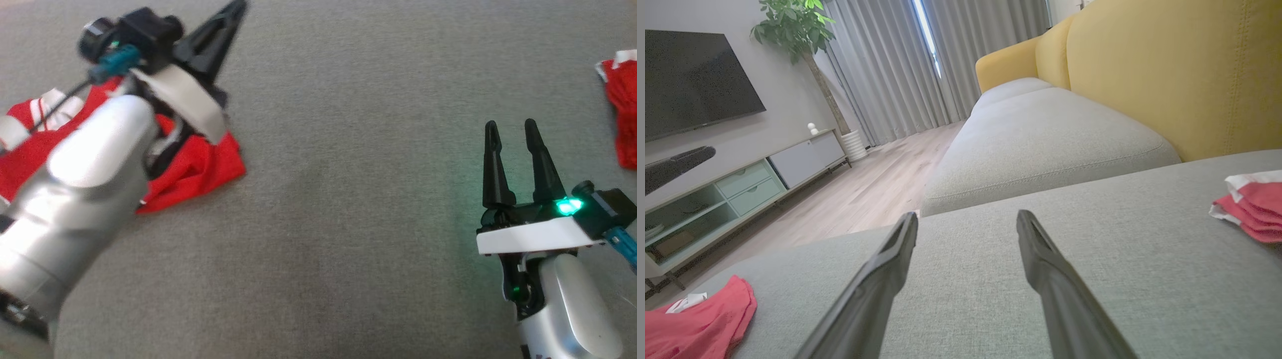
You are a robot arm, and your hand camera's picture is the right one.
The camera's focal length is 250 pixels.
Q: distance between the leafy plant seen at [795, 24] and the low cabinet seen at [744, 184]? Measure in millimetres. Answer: About 2020 mm apart.
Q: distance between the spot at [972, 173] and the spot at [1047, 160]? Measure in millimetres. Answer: About 163 mm apart.
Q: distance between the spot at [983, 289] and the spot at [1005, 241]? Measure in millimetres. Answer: About 67 mm apart.
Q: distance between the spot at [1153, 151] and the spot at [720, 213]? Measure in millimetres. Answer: About 2499 mm apart.
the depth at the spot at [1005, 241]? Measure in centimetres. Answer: That's 26.4 cm.
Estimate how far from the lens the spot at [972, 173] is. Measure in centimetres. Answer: The camera is 56.4 cm from the spot at [972, 173].
